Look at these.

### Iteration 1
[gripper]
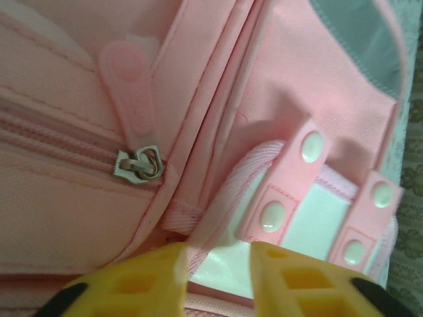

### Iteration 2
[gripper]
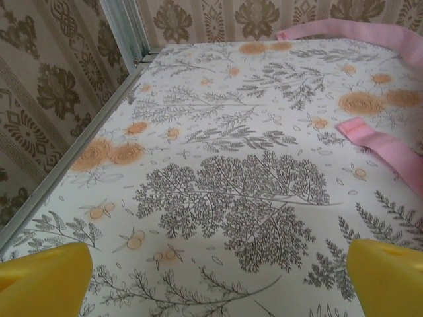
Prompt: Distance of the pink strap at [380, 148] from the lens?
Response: 21.7 cm

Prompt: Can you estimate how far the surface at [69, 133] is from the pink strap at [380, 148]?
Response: 37.0 cm

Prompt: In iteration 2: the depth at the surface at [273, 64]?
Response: 33.6 cm

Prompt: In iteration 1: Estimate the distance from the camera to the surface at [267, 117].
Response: 10.7 cm

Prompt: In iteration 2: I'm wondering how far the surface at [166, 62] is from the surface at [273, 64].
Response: 15.8 cm

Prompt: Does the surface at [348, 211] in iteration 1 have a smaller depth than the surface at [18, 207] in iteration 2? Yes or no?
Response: Yes

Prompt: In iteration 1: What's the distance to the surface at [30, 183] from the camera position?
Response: 6.6 cm

